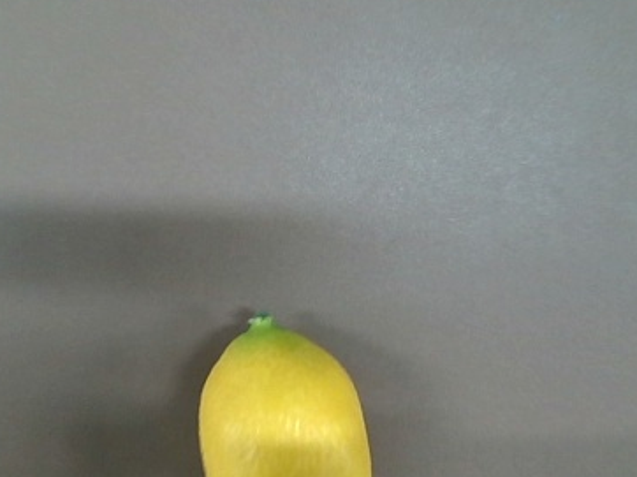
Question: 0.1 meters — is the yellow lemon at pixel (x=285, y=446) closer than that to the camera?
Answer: No

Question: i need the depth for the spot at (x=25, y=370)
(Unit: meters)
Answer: 0.270 meters

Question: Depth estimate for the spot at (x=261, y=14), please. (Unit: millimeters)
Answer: 260 millimeters

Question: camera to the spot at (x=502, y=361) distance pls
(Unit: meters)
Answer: 0.272 meters

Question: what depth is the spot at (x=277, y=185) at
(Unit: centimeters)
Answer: 26.5 centimeters

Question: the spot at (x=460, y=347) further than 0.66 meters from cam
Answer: No

